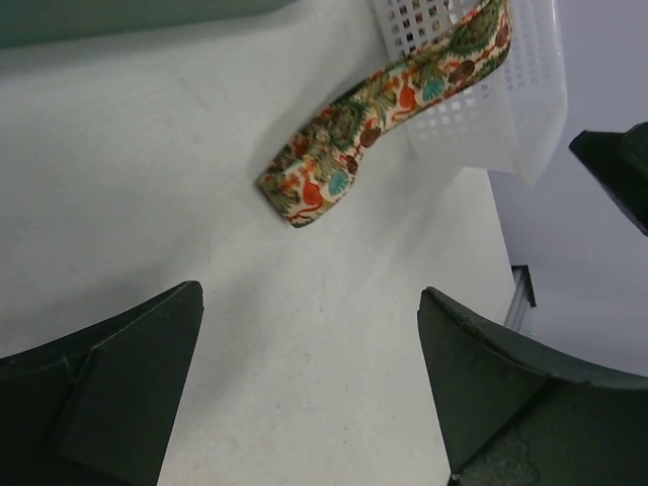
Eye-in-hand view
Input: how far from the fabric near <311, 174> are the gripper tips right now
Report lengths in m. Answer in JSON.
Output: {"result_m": 0.106}
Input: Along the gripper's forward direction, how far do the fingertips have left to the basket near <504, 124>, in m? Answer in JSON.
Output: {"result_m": 0.189}
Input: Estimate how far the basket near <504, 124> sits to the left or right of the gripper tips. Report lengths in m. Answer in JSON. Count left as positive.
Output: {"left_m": -0.144}
